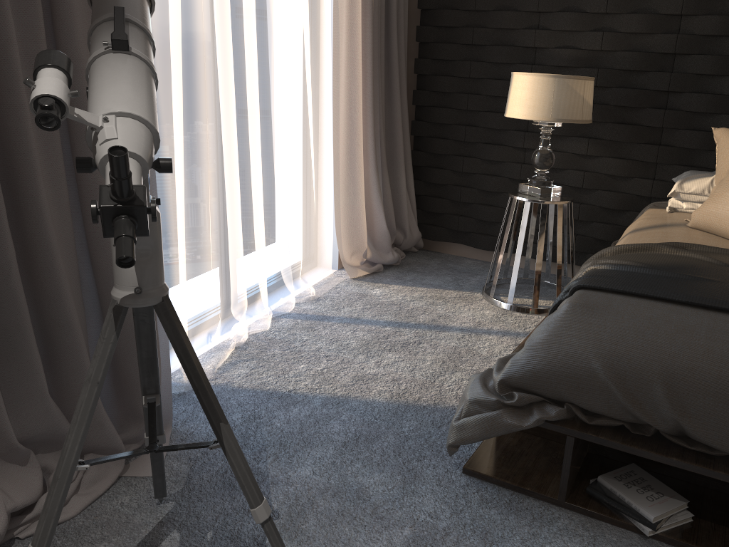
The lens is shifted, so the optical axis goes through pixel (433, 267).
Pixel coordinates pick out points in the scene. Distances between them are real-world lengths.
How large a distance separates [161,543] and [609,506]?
1.23m

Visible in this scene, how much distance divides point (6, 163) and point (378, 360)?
158 centimetres

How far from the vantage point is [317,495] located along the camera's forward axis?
1824 mm

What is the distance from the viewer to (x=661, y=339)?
5.70 feet

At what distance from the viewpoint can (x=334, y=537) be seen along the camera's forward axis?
166cm

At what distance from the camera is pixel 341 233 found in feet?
12.1

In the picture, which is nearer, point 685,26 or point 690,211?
point 690,211

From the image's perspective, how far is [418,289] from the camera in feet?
11.9

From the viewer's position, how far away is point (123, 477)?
1843 mm

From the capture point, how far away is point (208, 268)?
250 cm

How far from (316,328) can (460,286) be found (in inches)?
41.4

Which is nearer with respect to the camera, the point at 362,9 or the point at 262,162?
the point at 262,162

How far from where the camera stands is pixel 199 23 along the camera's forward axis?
2218 mm

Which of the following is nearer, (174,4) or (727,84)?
(174,4)

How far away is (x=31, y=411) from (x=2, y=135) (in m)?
0.70

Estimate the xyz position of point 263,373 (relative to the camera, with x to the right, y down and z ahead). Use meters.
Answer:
(-0.68, 0.43, 2.52)

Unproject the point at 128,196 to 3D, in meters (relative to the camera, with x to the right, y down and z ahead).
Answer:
(-0.39, -0.09, 0.80)

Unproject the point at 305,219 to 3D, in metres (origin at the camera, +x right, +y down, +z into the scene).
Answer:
(-0.67, -0.25, 3.31)

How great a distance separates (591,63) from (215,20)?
221 cm

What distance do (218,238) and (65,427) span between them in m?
1.05

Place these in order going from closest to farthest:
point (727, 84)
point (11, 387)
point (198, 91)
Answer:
point (11, 387) → point (198, 91) → point (727, 84)

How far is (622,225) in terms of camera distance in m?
3.79

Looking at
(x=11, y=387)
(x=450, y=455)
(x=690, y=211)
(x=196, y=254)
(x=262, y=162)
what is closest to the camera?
(x=11, y=387)
